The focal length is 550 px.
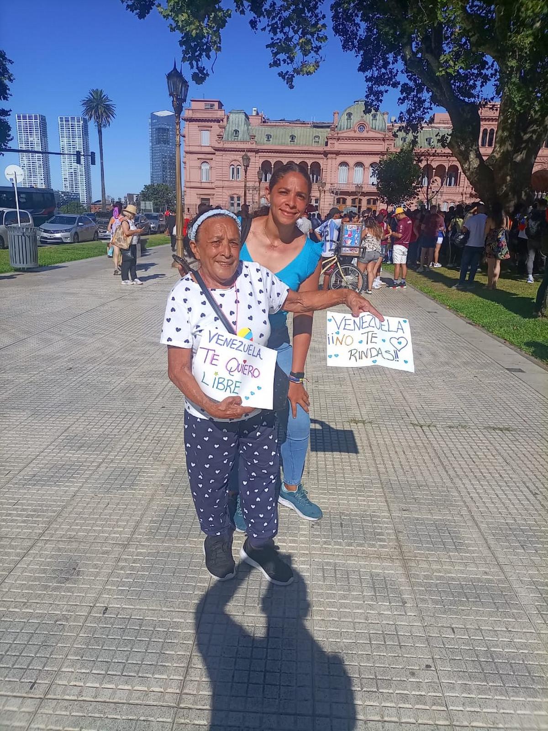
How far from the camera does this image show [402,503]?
11.4 ft

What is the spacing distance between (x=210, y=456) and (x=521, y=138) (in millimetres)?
15059

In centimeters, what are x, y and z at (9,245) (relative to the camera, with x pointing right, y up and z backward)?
(-656, 298, -1356)

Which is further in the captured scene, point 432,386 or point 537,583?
point 432,386

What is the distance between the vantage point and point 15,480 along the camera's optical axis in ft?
11.8

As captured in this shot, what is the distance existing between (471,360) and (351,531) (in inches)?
175

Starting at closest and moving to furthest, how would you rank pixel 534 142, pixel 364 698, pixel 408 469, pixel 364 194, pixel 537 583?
1. pixel 364 698
2. pixel 537 583
3. pixel 408 469
4. pixel 534 142
5. pixel 364 194

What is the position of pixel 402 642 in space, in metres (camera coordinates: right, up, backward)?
(0.55, -1.19, -2.34)

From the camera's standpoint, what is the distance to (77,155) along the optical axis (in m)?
38.7

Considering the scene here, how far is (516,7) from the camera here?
32.1ft

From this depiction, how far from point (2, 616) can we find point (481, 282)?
14.0 m

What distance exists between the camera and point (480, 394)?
5672 millimetres

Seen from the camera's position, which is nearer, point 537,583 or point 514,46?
point 537,583

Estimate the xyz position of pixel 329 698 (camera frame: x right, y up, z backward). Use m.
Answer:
(0.21, -1.25, -2.06)

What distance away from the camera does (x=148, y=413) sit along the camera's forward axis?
490 cm

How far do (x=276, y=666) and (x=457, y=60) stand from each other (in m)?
13.4

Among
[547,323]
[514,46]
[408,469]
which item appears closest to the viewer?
[408,469]

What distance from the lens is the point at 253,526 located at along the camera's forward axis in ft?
8.87

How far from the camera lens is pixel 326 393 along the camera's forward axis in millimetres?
5664

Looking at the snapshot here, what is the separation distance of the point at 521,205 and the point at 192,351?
51.1 feet

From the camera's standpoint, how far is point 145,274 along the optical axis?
606 inches

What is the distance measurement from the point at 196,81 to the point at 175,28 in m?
1.78

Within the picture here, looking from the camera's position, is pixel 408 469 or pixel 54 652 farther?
pixel 408 469
